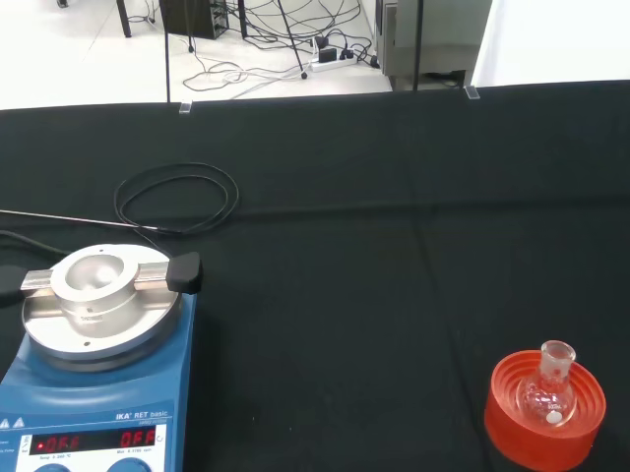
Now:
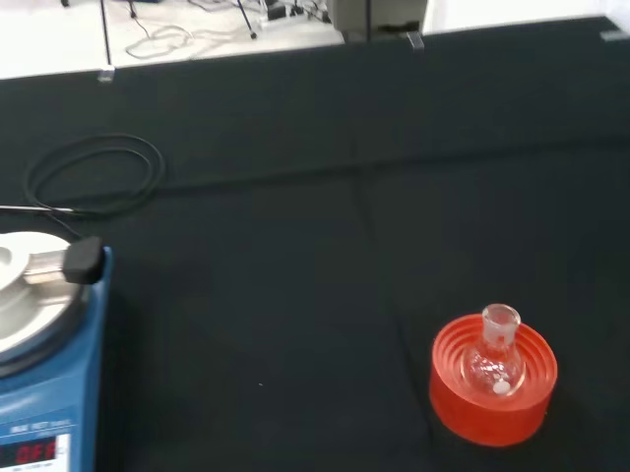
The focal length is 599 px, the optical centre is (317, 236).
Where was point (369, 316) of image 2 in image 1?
[428, 344]
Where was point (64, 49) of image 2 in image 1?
[125, 77]
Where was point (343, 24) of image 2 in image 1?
[391, 69]
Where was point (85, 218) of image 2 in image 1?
[168, 237]
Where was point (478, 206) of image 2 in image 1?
[531, 251]
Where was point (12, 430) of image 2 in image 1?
[117, 417]
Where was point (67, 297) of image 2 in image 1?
[167, 304]
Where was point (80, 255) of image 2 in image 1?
[181, 267]
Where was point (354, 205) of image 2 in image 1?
[414, 242]
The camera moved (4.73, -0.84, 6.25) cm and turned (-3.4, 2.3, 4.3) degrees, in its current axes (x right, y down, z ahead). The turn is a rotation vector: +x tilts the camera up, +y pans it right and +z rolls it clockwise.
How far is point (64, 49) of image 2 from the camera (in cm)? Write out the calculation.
Match in image 1: (125, 77)
Lens distortion: small
Without the rotation = (125, 77) rotated by (3.4, -2.3, -4.3) degrees = (81, 52)
Shift in x = 81 - 64 = 17 px
Pixels from centre = 81 - 317 = -236 px
Depth = (focal length × move right - pixels from centre × move ahead) / shift = (599 × 4.73 - (-236) × 6.25) / 17 = (2833.27 - (-1475)) / 17 = 4308.27 / 17 = 253.4 cm
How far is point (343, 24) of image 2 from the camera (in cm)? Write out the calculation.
Match in image 1: (391, 69)
Lens distortion: small
Without the rotation = (391, 69) rotated by (3.4, -2.3, -4.3) degrees = (354, 26)
Shift in x = 354 - 343 = 11 px
Pixels from centre = 354 - 317 = 37 px
Depth = (focal length × move right - pixels from centre × move ahead) / shift = (599 × 4.73 - 37 × 6.25) / 11 = (2833.27 - 231.25) / 11 = 2602.02 / 11 = 236.5 cm
